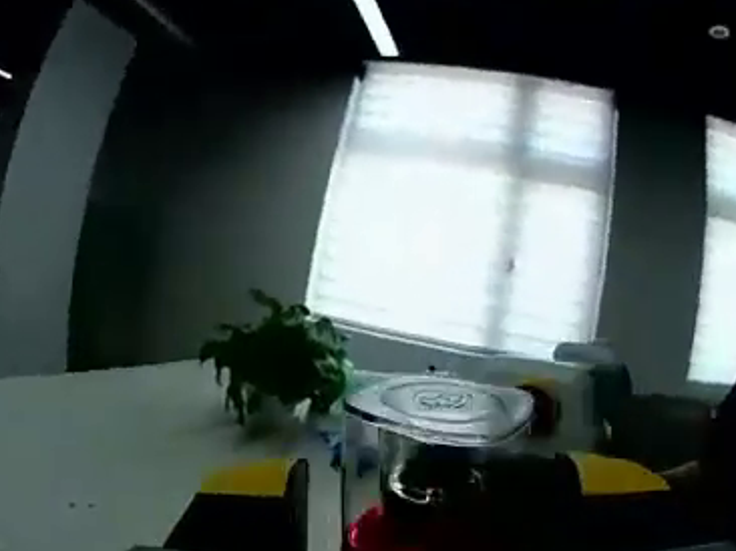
Which of the two, pixel (383, 27) or the potted plant seen at (276, 360), is further from the camera?
Pixel (383, 27).

Say which is nearer to the lens: pixel (501, 338) or pixel (348, 186).
Pixel (501, 338).

Depth ordering question: pixel (228, 119) in front of pixel (549, 91) relative to the camera? True or false?
False.

